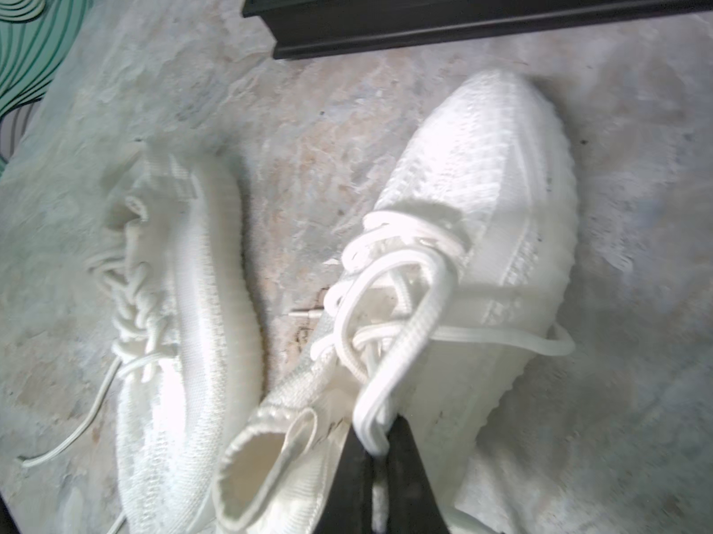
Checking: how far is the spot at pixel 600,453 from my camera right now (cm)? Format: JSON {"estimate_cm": 12.4}
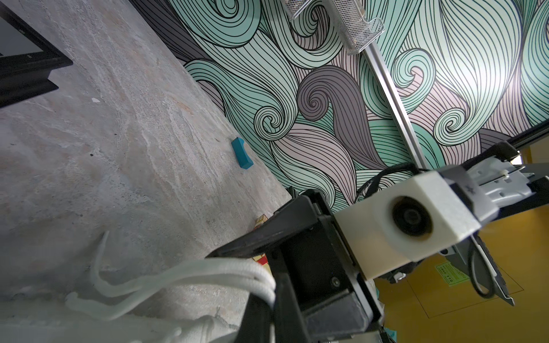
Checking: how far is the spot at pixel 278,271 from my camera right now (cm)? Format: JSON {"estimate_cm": 16.9}
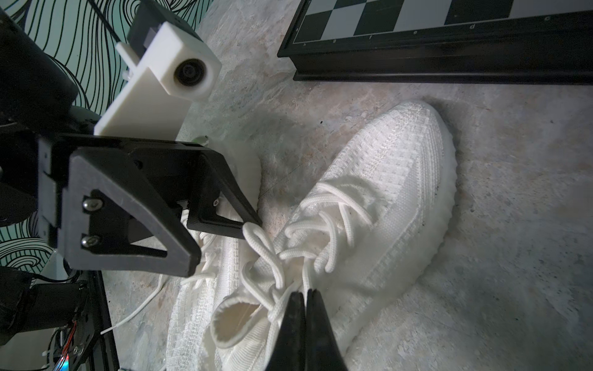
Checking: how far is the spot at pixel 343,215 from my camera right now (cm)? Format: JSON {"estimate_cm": 13.4}
